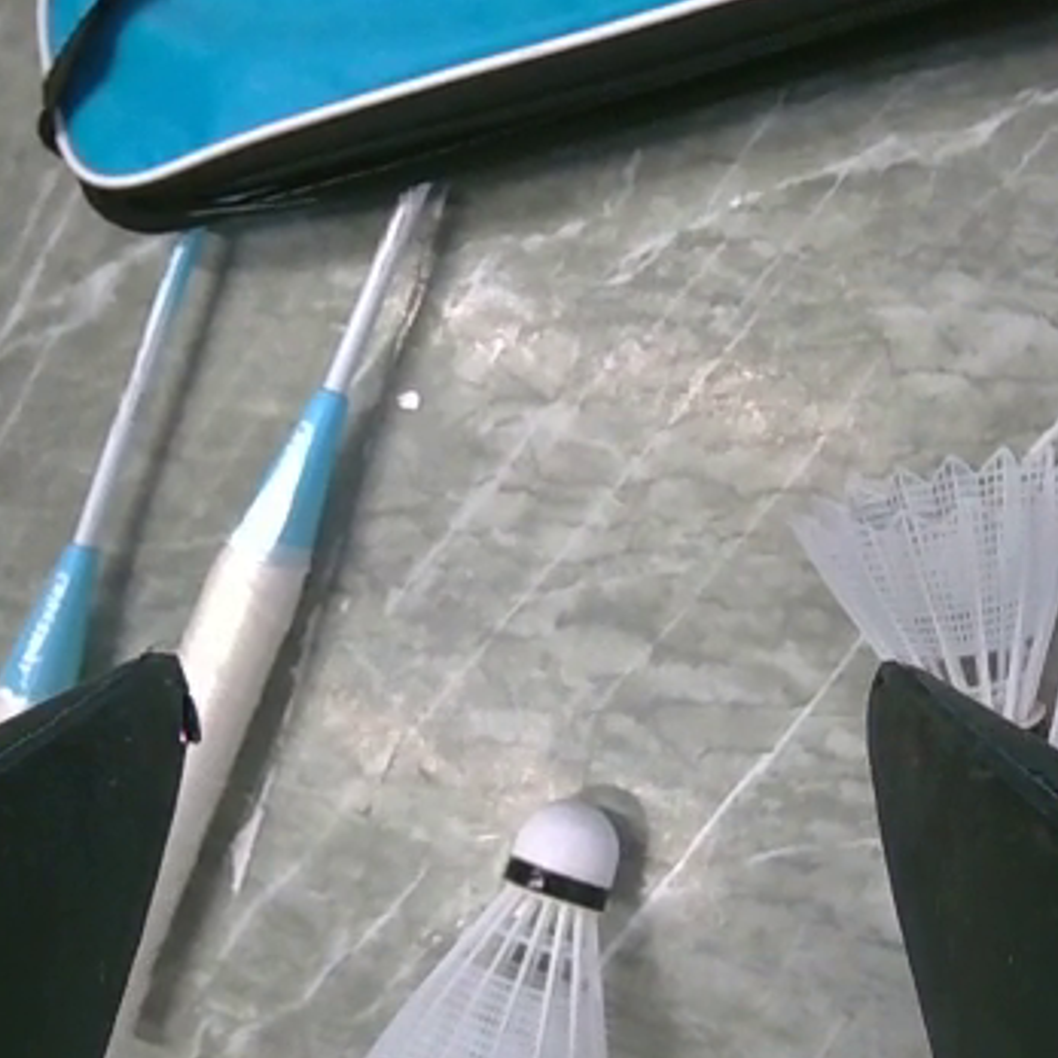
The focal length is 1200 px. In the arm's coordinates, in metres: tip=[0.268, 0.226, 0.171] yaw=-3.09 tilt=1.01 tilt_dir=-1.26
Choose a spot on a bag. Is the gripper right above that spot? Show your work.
Bag: pixel (330, 4)
Spot straight below the gripper: (800, 666)
Offset right in the picture ≈ -0.107 m
Offset up in the picture ≈ 0.170 m
Picture right, in the arm's axes = (cos(yaw), sin(yaw)) = (cos(-3.09), sin(-3.09)) = (-0.999, -0.052)
Picture up, in the arm's axes = (-sin(yaw), cos(yaw)) = (0.052, -0.999)
Move = offset right × picture right + offset up × picture up = -0.107 × (-0.999, -0.052) + 0.170 × (0.052, -0.999) = (0.116, -0.164) m
Target = tip + move = (0.268, 0.226) + (0.116, -0.164) = (0.384, 0.062) m
Distance to move = √(0.116² + (-0.164)²) = 0.201 m
Lined up (within 0.02 m)? 0.201 ≥ 0.02, so no
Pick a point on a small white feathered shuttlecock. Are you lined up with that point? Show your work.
Small white feathered shuttlecock: pixel (498, 1050)
Spot straight below the gripper: (800, 666)
Offset right in the picture ≈ -0.060 m
Offset up in the picture ≈ -0.086 m
Picture right, in the arm's axes = (cos(yaw), sin(yaw)) = (cos(-3.09), sin(-3.09)) = (-0.999, -0.052)
Picture up, in the arm's axes = (-sin(yaw), cos(yaw)) = (0.052, -0.999)
Move = offset right × picture right + offset up × picture up = -0.060 × (-0.999, -0.052) + (-0.086) × (0.052, -0.999) = (0.055, 0.089) m
Target = tip + move = (0.268, 0.226) + (0.055, 0.089) = (0.323, 0.315) m
Distance to move = √(0.055² + 0.089²) = 0.105 m
Lined up (within 0.02 m)? 0.105 ≥ 0.02, so no
